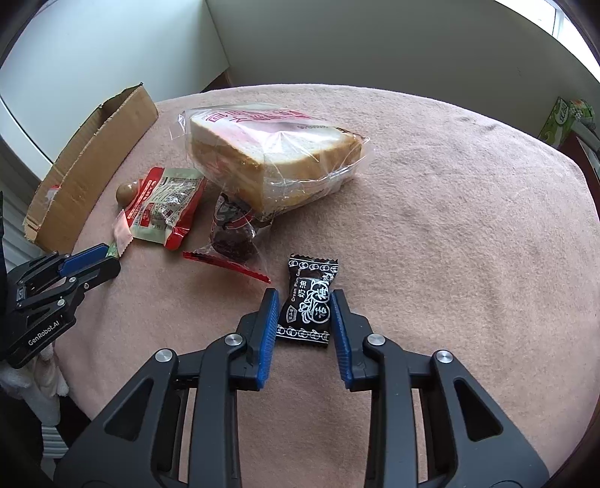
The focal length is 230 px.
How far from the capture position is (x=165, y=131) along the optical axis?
0.237 meters

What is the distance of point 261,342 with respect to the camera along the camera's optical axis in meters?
0.077

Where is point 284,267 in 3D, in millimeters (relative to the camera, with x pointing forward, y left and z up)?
(138, 10, -18)

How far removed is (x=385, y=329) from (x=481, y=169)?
0.521 feet

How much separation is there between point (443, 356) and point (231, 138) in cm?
13.9

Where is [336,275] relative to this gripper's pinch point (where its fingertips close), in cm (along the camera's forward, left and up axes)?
(0.2, -1.9, 1.4)

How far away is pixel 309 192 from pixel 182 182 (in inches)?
5.01

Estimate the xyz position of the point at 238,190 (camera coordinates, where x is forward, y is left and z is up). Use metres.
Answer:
(0.121, 0.034, 0.025)

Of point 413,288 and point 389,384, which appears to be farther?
point 413,288

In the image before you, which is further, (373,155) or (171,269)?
(373,155)

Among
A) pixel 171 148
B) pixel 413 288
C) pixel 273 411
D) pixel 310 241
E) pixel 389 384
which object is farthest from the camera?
pixel 171 148

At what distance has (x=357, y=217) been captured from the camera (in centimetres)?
14.6

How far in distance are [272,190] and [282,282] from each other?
0.055 metres

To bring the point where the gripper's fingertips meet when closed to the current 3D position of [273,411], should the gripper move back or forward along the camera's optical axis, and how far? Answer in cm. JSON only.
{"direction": "back", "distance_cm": 3.0}

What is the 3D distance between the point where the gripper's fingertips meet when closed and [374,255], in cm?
5.0

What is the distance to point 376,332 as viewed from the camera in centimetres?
11.3

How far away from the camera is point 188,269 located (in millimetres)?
145

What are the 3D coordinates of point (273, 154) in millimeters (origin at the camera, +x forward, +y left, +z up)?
(105, 13, 39)

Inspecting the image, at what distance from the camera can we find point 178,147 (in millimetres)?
212

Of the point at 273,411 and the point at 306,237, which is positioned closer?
the point at 273,411

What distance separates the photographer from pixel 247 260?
125 millimetres

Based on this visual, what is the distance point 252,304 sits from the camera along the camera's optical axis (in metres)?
0.129

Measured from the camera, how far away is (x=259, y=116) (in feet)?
0.405

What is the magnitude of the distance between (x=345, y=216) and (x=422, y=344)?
93 millimetres

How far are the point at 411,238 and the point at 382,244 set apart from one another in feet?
0.066

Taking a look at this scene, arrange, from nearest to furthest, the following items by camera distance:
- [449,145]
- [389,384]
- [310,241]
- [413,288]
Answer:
[389,384], [413,288], [310,241], [449,145]

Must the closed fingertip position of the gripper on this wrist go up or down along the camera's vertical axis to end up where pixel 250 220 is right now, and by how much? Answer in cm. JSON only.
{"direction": "up", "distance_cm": 4.6}
